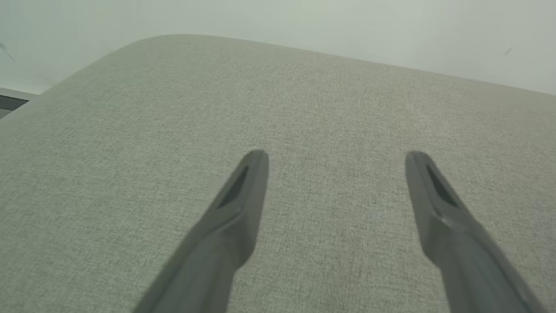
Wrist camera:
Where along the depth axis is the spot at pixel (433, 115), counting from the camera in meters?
0.319 m
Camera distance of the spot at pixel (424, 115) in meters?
0.318 m
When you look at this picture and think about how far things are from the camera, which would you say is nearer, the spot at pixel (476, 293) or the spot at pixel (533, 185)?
the spot at pixel (476, 293)
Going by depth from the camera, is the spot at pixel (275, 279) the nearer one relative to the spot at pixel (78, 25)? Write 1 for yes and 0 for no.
1
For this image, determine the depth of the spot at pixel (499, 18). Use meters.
0.532 m
